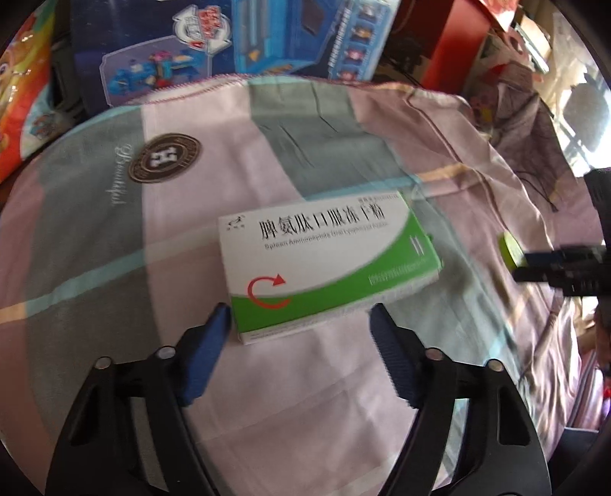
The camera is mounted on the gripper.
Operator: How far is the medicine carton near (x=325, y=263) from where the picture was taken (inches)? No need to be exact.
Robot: 5 inches.
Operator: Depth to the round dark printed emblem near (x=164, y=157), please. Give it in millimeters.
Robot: 202 millimeters.
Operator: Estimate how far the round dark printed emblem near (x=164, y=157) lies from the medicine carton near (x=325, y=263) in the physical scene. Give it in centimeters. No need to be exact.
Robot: 20 centimeters.
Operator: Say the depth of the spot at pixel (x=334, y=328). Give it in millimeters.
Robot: 145 millimeters.
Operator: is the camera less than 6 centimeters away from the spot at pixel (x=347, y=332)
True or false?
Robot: False.
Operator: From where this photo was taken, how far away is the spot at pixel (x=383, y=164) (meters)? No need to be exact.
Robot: 0.25 meters.
